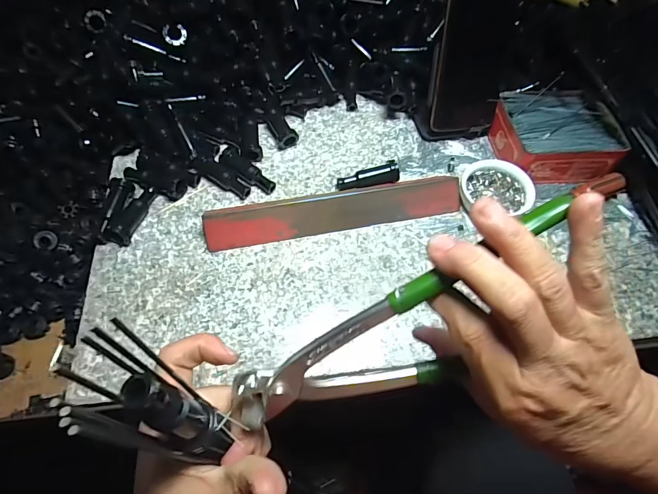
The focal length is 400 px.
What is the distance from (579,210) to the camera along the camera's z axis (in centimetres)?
17.6

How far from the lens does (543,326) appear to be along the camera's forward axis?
6.86 inches

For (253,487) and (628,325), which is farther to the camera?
(628,325)

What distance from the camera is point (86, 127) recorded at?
1.394ft

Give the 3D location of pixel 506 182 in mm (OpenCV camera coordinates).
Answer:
(192, -70, 437)

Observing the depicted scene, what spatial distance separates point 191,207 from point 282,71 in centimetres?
20.8

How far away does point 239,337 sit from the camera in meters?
0.347

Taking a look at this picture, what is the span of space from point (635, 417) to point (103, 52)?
546 millimetres

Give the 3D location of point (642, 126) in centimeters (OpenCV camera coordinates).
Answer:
(32.1, -12.4, 41.3)

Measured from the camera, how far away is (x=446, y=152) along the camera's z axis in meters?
0.482

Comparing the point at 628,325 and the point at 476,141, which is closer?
the point at 628,325

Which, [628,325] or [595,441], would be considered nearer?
[595,441]

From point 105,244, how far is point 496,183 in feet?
1.327

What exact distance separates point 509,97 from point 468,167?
103 millimetres

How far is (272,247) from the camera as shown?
1.301 feet

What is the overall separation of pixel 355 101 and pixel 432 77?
0.105 metres

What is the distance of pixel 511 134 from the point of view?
44.1 centimetres

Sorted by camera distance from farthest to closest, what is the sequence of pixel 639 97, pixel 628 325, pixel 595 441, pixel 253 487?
1. pixel 639 97
2. pixel 628 325
3. pixel 595 441
4. pixel 253 487

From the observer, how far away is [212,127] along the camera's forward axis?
462 millimetres

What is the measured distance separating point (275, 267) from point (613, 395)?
0.894 feet

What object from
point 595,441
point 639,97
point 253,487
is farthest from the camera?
point 639,97

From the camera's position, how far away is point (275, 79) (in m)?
0.490

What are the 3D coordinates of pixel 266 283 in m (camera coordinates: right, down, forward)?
(-0.058, 0.034, 0.375)
